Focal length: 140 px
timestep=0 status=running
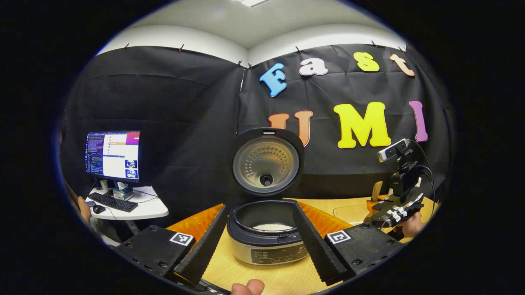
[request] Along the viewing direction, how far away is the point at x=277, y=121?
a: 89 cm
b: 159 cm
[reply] a
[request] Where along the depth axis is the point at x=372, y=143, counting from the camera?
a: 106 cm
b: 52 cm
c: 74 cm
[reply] b
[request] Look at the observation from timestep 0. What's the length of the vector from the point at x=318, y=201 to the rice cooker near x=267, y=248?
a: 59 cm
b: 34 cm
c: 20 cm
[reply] a
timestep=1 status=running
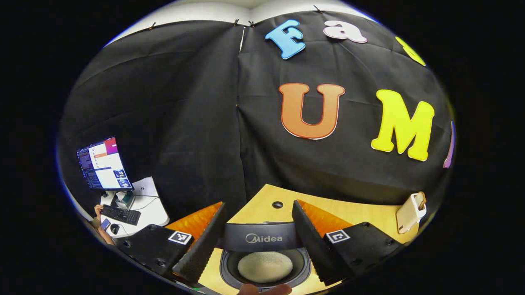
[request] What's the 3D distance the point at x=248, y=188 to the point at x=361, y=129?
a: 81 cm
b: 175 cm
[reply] a
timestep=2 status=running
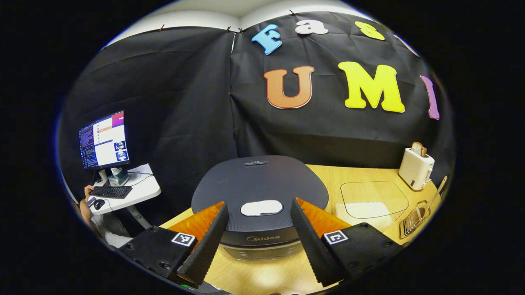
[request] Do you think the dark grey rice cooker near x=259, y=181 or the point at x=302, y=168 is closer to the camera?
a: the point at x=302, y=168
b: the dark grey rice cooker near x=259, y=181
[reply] b
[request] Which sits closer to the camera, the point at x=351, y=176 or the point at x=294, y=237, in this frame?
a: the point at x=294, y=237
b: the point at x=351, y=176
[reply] a
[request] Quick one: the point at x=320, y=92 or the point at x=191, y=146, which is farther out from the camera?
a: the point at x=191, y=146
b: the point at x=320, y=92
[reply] a
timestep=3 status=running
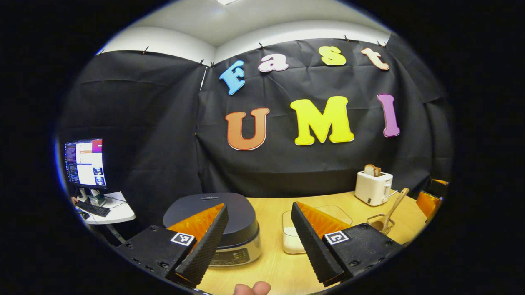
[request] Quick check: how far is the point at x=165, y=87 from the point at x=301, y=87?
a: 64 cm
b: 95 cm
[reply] b
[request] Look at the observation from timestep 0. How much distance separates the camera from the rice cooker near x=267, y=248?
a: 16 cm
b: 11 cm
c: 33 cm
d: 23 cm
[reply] a
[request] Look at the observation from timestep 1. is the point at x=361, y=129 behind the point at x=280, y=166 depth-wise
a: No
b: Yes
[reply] a
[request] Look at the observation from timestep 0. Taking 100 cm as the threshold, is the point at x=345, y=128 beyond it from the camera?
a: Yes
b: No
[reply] b
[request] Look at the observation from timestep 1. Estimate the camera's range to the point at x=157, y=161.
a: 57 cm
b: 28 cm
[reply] a
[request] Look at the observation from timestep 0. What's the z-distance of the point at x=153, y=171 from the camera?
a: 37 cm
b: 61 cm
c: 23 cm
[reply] b
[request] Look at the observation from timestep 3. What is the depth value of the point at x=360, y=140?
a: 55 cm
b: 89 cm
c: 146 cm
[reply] a
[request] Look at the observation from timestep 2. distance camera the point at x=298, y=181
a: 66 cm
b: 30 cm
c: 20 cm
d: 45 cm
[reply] c
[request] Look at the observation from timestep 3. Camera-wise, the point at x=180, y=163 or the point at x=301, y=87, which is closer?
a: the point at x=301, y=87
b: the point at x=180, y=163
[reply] a
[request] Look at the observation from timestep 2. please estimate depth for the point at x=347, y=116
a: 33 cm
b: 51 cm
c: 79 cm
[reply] b
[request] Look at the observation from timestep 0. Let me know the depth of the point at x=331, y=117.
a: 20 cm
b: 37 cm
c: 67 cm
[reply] c
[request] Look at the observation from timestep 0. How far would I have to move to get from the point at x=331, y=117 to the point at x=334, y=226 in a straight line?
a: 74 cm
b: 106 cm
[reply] a
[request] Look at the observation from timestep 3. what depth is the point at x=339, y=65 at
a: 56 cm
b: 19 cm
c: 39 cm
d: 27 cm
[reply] a
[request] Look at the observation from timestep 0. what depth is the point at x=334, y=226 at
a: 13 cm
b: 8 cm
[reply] b
